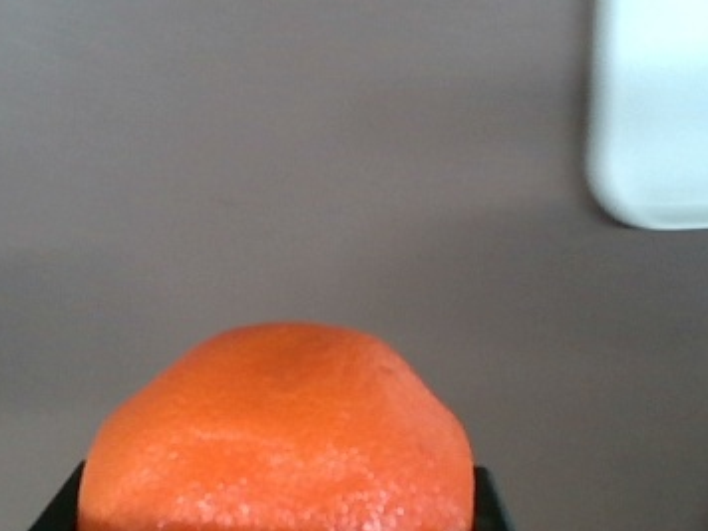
Quick one: depth of point (635, 128)? Answer in meters. Answer in JSON.
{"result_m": 0.36}
What's the camera's distance to the orange seen at (277, 484)? Answer in meters. Answer in JSON.
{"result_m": 0.13}
